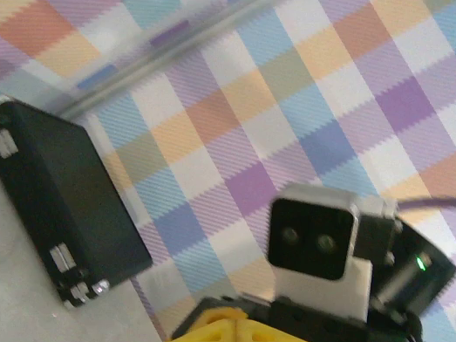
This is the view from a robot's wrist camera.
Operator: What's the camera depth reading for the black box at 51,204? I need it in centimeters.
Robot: around 44.2 cm
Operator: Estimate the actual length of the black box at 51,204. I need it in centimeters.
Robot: around 28.3 cm
